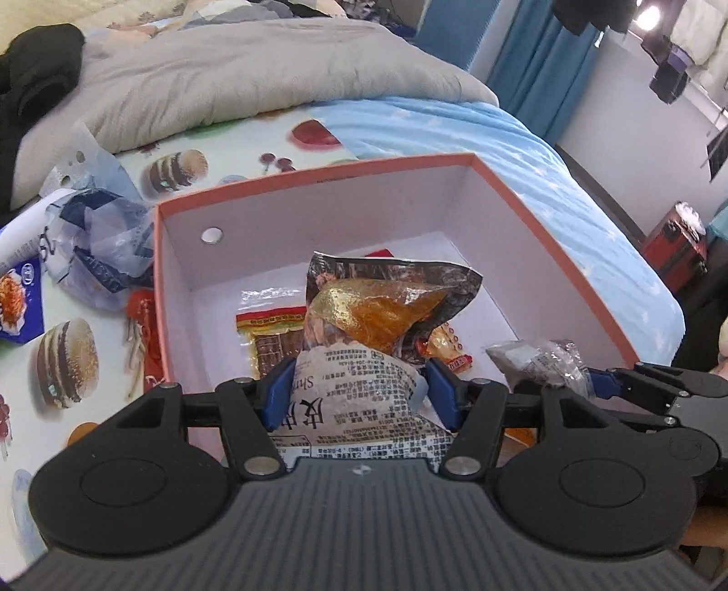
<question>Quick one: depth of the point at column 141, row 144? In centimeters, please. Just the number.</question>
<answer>41.3</answer>
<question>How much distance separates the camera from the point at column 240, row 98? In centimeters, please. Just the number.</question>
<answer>45.4</answer>
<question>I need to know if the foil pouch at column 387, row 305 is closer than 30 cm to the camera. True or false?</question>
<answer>True</answer>
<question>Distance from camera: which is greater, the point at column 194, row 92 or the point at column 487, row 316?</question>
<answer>point at column 194, row 92</answer>
